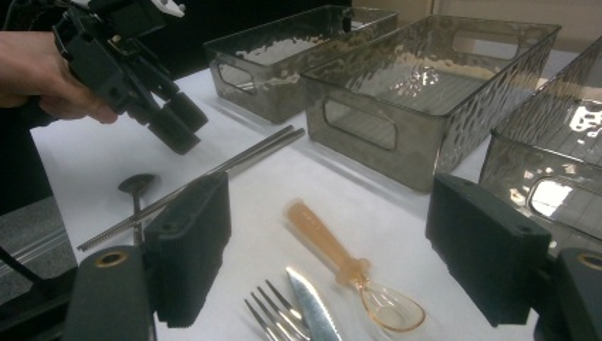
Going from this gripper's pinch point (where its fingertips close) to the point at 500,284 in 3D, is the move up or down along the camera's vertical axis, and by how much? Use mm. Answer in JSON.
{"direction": "down", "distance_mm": 20}

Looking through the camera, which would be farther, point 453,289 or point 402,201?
point 402,201

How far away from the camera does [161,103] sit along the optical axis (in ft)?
1.50

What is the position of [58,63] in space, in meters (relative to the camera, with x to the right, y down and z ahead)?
(-0.191, -0.085, 0.243)

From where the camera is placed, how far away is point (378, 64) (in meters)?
0.39

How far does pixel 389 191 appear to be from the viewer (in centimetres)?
27.4

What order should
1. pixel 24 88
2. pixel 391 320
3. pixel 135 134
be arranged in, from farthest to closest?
1. pixel 135 134
2. pixel 24 88
3. pixel 391 320

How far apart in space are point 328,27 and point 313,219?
451 mm

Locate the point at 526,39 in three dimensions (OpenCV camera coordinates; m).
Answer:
(0.271, -0.158, 0.367)

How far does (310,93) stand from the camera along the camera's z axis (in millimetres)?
308

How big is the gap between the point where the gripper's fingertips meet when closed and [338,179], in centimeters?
18.2

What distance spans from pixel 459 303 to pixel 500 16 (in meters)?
1.27

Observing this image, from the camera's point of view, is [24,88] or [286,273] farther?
[24,88]

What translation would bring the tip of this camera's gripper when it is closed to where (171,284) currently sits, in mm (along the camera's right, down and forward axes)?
(-36, 17, -48)

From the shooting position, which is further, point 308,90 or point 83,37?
point 308,90

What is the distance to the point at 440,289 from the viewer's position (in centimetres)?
19.8

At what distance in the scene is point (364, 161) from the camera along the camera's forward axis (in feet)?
0.98

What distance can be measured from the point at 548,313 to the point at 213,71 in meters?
0.45

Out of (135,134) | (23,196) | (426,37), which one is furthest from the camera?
(23,196)

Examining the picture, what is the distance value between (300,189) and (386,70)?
0.23m

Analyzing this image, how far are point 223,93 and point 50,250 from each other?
115.1 cm

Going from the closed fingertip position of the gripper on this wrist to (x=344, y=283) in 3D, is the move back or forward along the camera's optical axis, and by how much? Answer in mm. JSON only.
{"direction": "forward", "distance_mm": 92}

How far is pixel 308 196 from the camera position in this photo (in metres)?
0.28

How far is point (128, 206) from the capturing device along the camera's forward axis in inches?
11.60

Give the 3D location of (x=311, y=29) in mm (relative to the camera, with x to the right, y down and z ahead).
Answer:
(20, -253, 551)

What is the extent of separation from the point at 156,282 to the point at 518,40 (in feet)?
1.53

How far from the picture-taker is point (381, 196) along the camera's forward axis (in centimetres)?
26.9
